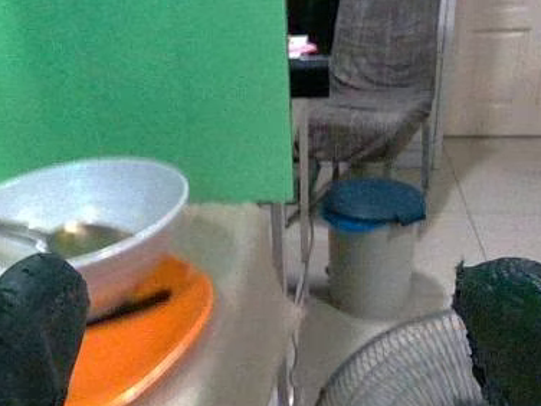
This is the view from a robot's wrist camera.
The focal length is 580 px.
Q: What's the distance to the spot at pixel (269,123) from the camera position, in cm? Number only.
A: 47.8
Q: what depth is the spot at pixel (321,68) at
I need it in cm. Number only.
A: 82.6
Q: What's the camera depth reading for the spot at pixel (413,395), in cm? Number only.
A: 67.4
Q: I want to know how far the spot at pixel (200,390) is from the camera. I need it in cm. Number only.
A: 29.1
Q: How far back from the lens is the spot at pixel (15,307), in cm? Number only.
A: 7.5
